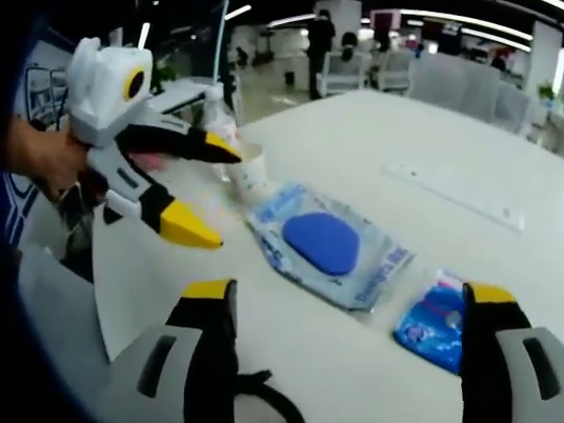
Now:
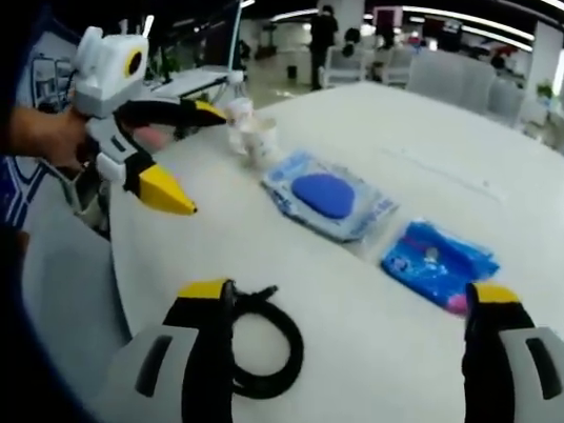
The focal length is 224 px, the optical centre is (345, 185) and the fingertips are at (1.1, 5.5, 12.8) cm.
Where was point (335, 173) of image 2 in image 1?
[335, 211]
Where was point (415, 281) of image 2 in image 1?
[433, 353]
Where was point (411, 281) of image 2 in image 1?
[429, 353]
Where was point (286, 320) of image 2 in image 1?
[287, 404]
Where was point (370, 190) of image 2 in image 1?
[378, 236]
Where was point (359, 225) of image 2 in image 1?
[366, 287]
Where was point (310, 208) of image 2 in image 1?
[306, 262]
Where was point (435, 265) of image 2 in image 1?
[455, 332]
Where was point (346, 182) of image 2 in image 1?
[349, 224]
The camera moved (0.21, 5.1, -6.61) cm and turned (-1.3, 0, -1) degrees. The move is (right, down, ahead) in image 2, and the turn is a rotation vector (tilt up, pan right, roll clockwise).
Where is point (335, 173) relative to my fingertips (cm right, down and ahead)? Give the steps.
Same point in image 1: (335, 211)
Lens distortion: small
With the camera's turn undone = (335, 211) rotated by (1.3, 0, 1) degrees = (335, 206)
Disparity in y = 206 − 173 = 33 px
Pixels from centre = 206 − 185 = 21 px
Depth = (focal length × move down − pixels from centre × move ahead) / disparity = (224 × 5.1 − 21 × (-6.61)) / 33 = (1142.4 − (-138.81)) / 33 = 1281.21 / 33 = 38.8 cm
Right of the camera = (x − centre x) × depth / focal length = (335 − 345) × 38.8 / 224 = -1.7 cm
Down from the camera = (y − centre y) × depth / focal length = (173 − 185) × 38.8 / 224 = -2.1 cm
From the fingertips = (right, down, depth) − fingertips = (-1.7, -2.1, 38.8) − (1.1, 5.5, 12.8) = (-2.8, -7.6, 26.0) cm
Between the fingers? no
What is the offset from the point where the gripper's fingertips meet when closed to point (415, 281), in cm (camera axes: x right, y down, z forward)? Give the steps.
Same point in image 1: (433, 353)
Lens distortion: too large to triangulate
Estimated depth ≈ 22.8 cm
Right of the camera ≈ 7.9 cm
Down from the camera ≈ 10.9 cm
From the fingertips = (right, down, depth) − fingertips = (7.9, 10.9, 22.8) − (1.1, 5.5, 12.8) = (6.8, 5.4, 10.0) cm
Between the fingers? no
